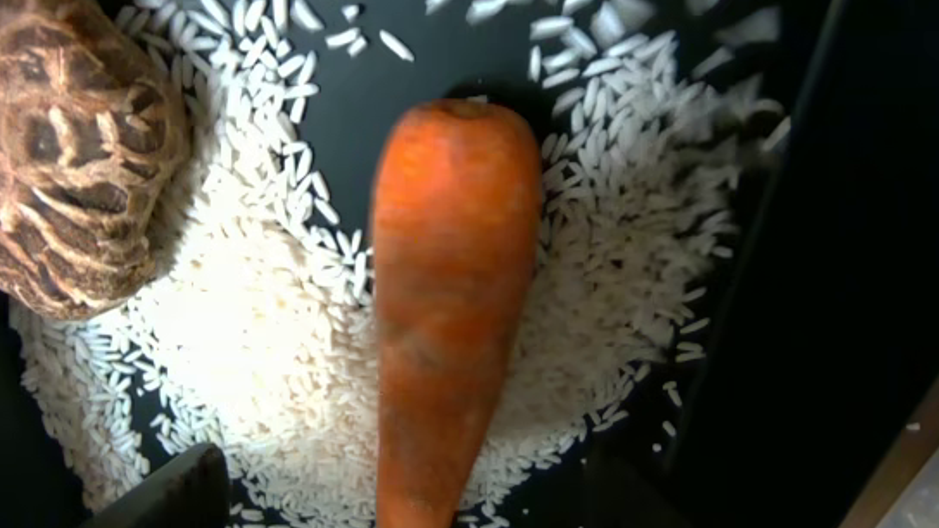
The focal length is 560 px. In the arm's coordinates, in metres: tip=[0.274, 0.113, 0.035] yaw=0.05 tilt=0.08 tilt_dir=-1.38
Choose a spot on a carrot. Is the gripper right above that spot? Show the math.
Carrot: at (446, 306)
Where the gripper would land: (402, 394)
Gap right in the image ≈ 0.007 m
Gap up in the image ≈ 0.023 m
Image right, in the arm's axes = (cos(yaw), sin(yaw)) = (cos(0.05), sin(0.05)) = (0.999, 0.050)
Image up, in the arm's axes = (-sin(yaw), cos(yaw)) = (-0.050, 0.999)
Move = gap right × image right + gap up × image up = 0.007 × (0.999, 0.050) + 0.023 × (-0.050, 0.999) = (0.006, 0.023) m
New position = tip + move = (0.274, 0.113) + (0.006, 0.023) = (0.280, 0.136) m
Distance to move = √(0.006² + 0.023²) = 0.024 m
Lined up (within 0.02 m)? 0.024 ≥ 0.02, so no
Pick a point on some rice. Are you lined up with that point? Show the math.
Rice: at (266, 340)
Where the gripper would land: (402, 394)
Gap right in the image ≈ -0.033 m
Gap up in the image ≈ -0.006 m (measured parallel to the ground, though from here the point appears above the landing spot)
Image right, in the arm's axes = (cos(yaw), sin(yaw)) = (cos(0.05), sin(0.05)) = (0.999, 0.050)
Image up, in the arm's axes = (-sin(yaw), cos(yaw)) = (-0.050, 0.999)
Move = gap right × image right + gap up × image up = -0.033 × (0.999, 0.050) + (-0.006) × (-0.050, 0.999) = (-0.033, -0.008) m
New position = tip + move = (0.274, 0.113) + (-0.033, -0.008) = (0.241, 0.105) m
Distance to move = √((-0.033)² + (-0.008)²) = 0.034 m
Lined up (within 0.02 m)? 0.034 ≥ 0.02, so no
